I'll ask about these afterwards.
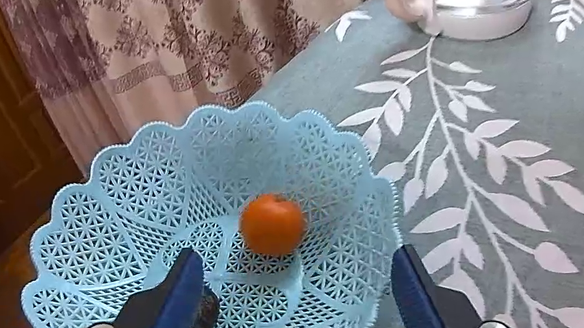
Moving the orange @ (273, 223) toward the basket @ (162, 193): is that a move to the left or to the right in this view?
left
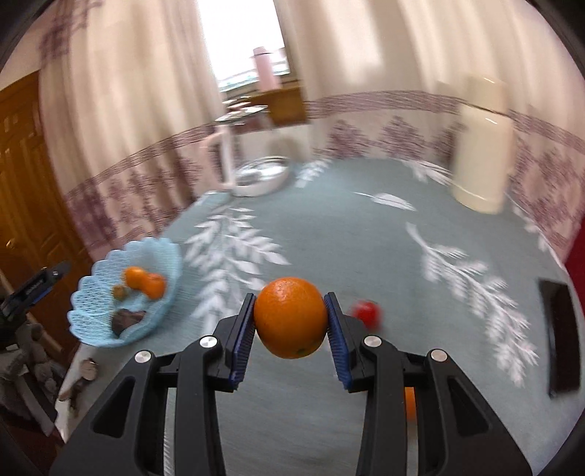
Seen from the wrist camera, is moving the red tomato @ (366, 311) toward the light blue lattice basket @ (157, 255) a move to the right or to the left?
left
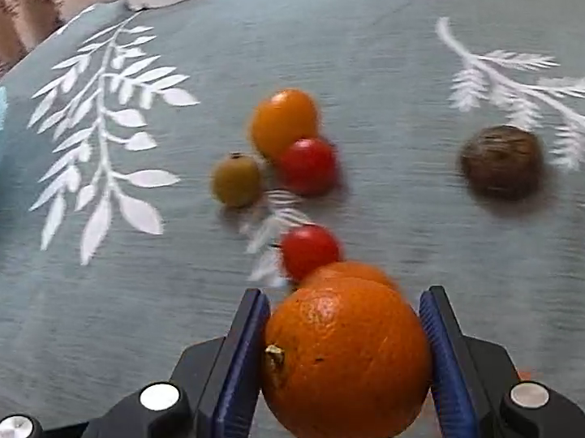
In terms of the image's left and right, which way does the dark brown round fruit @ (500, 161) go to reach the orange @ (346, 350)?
left
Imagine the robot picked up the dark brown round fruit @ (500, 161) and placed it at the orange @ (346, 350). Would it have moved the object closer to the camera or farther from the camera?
closer
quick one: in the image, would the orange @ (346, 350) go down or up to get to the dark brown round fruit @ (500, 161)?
up
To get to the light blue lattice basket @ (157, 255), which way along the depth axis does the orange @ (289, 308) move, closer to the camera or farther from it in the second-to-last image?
farther
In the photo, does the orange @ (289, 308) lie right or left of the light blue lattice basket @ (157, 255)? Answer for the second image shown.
right
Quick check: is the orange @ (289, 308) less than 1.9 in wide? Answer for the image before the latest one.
yes
